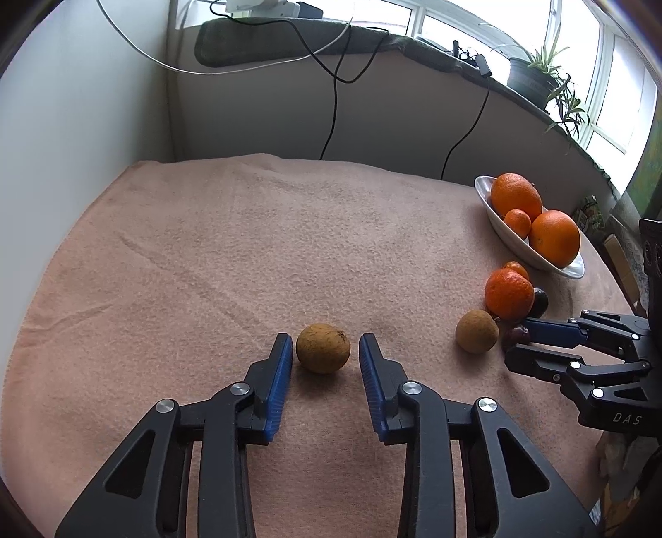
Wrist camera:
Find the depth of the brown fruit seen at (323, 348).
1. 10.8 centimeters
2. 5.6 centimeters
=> 1. 10.8 centimeters
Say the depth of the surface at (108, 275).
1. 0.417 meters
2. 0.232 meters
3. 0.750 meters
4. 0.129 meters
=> 4. 0.129 meters
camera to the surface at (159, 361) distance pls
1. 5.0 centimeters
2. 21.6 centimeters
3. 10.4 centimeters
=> 3. 10.4 centimeters
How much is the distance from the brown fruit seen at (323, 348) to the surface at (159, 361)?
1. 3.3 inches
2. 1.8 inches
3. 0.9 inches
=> 1. 3.3 inches
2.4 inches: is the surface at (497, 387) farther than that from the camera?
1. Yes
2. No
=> 1. Yes
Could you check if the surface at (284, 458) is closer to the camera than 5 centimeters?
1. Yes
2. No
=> 2. No
